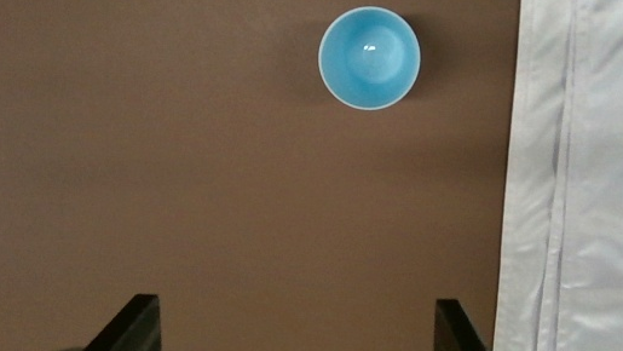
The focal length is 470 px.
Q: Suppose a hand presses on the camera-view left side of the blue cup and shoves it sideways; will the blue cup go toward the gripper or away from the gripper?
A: away from the gripper
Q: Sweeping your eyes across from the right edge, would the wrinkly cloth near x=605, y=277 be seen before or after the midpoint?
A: before
